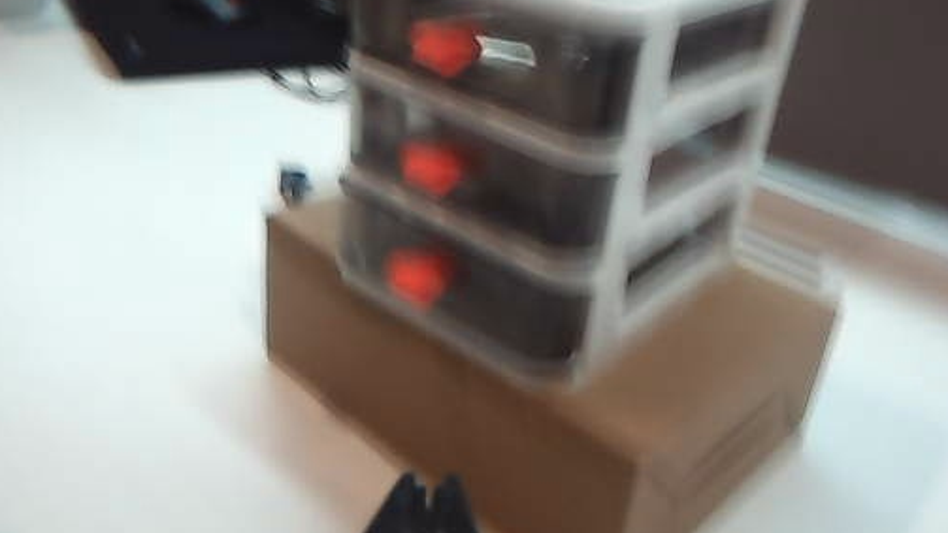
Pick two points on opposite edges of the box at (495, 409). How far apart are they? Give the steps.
True size ~ 23.2 cm
Edges: (302, 379), (767, 452)
Size in pixels = sqrt((767 - 302)**2 + (452 - 379)**2) = 471 px
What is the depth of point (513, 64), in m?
0.29
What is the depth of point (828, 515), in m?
0.41
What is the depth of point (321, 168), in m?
0.69
